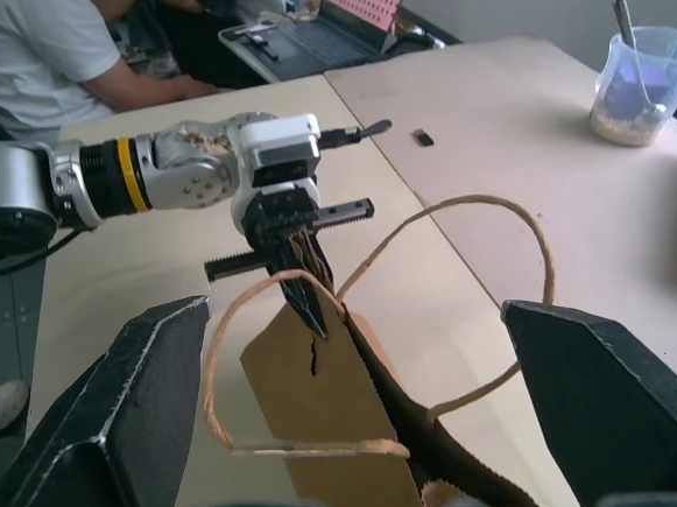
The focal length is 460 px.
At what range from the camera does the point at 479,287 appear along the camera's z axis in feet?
1.359

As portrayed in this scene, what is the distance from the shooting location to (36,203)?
0.288 metres

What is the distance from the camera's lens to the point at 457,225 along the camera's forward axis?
46.9 cm

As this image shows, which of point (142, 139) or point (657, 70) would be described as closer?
point (142, 139)

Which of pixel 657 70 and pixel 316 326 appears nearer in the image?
pixel 316 326

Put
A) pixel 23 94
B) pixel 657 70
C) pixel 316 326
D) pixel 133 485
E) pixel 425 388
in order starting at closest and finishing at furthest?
1. pixel 133 485
2. pixel 316 326
3. pixel 425 388
4. pixel 657 70
5. pixel 23 94

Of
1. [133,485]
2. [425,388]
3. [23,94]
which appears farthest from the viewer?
[23,94]

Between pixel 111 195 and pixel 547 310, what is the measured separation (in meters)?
0.296

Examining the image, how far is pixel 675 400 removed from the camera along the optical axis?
0.204 ft

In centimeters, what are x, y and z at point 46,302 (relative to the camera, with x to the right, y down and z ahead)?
(-26.2, 4.4, 40.1)

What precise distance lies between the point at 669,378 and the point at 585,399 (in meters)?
0.013

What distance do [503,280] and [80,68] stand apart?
2.897ft

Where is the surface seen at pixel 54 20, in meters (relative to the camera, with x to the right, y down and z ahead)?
(-0.511, -0.420, 0.808)

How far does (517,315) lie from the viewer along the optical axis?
0.100 metres

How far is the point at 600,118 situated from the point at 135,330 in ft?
2.115

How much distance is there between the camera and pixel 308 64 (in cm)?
95.3

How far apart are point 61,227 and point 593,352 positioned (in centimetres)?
33.6

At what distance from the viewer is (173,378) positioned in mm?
78

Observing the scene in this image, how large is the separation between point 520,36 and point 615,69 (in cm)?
30.6

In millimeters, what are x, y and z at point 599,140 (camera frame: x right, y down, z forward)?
(328, -142, 585)

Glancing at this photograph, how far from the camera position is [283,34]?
1.068 metres

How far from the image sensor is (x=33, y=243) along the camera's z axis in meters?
0.293
